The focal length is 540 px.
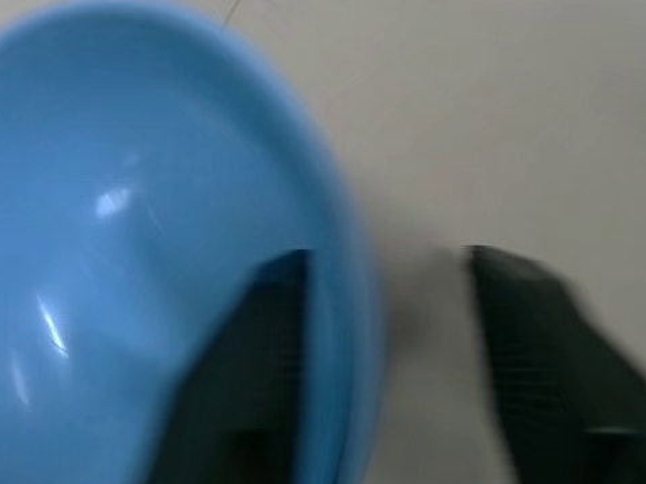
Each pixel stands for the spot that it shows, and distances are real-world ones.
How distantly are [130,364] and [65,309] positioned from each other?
0.02 meters

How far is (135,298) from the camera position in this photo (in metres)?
0.14

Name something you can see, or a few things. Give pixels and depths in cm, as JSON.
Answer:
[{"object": "blue bowl", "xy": [111, 273], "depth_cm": 14.5}]

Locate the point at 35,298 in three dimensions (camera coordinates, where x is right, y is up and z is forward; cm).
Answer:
(-7.8, -1.5, 14.8)

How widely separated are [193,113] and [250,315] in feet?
0.21

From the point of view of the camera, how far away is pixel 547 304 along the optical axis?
7.6 cm

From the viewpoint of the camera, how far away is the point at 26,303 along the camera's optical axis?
14.8 centimetres

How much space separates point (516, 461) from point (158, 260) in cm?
9.6

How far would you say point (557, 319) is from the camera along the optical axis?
0.07 metres

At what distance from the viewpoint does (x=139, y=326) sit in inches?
5.62

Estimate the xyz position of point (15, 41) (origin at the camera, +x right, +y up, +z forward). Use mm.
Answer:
(-67, 44, 116)

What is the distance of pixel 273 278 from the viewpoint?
0.274ft

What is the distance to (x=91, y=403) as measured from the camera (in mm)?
145

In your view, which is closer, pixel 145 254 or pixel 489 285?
pixel 489 285

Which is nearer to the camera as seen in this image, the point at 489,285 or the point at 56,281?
the point at 489,285

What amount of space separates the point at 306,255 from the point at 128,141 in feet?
0.22

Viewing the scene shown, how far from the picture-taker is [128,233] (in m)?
0.14
